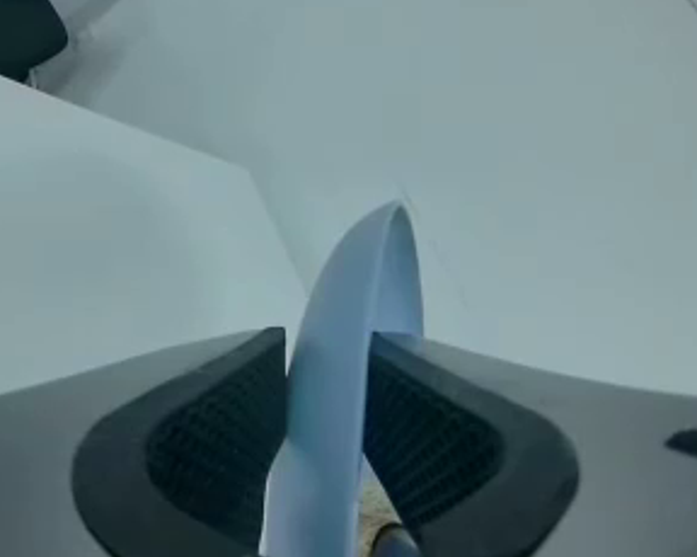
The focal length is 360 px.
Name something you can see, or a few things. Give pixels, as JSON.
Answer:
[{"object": "blue plate", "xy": [349, 282]}]

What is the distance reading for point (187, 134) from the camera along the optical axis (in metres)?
0.875

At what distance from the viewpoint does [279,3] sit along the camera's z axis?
789 mm

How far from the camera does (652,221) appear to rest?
80.1 centimetres

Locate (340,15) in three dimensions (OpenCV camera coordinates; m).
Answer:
(-0.011, -0.673, 0.782)

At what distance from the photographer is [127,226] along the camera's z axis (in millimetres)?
348

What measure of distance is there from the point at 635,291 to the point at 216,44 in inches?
50.95

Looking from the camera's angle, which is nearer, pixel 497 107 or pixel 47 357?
pixel 47 357

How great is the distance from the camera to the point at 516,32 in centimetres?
74.7

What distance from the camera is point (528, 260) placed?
84.7cm

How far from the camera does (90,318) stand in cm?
26.9

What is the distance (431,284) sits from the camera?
87.8 centimetres

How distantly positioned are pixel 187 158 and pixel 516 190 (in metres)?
0.723

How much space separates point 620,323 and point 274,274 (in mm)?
843

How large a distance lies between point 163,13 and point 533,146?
3.713 feet

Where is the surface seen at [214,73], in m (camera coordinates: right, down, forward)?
(-0.368, -0.541, 0.840)

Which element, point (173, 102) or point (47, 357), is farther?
point (173, 102)
